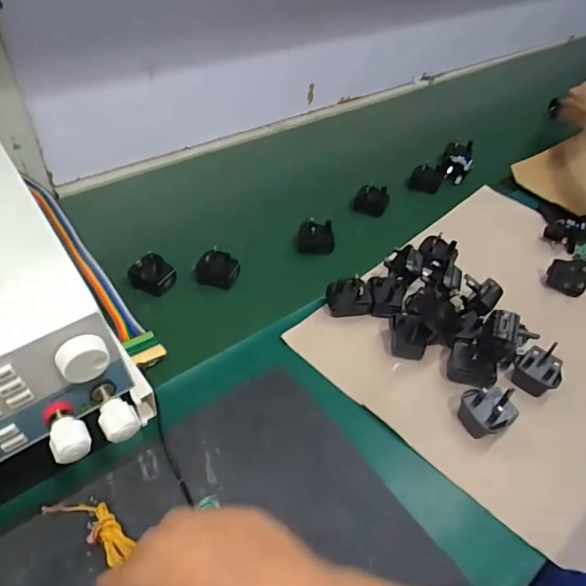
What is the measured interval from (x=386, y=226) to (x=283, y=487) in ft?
1.462

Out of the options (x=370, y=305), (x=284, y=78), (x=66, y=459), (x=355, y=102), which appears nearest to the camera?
(x=66, y=459)

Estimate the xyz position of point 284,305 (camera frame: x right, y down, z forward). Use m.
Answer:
(-0.010, 0.016, 0.590)

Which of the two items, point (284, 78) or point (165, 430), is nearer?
point (165, 430)

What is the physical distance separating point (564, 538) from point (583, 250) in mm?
425

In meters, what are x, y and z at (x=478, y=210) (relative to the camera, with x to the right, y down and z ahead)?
(0.300, -0.133, 0.752)

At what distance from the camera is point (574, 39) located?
139.2cm

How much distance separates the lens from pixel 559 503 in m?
0.485

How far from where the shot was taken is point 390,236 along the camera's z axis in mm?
702

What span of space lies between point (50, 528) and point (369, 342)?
0.367m

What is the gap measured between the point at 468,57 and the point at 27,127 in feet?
3.314

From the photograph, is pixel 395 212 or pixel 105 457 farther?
pixel 395 212

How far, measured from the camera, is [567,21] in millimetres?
1279

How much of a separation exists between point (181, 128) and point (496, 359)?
2.098ft

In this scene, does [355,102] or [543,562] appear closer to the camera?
[543,562]

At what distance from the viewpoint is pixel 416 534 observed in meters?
0.382

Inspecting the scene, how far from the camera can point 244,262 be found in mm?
649

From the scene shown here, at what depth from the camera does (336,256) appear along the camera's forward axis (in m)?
0.671

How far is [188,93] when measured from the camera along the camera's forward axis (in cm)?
80.8

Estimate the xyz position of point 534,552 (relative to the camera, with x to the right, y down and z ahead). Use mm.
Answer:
(207, 222, 399)

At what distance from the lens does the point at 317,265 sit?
0.656 m

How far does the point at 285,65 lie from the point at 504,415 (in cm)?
74.0

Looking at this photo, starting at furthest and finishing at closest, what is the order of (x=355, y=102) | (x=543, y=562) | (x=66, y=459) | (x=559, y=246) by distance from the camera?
(x=355, y=102)
(x=559, y=246)
(x=543, y=562)
(x=66, y=459)
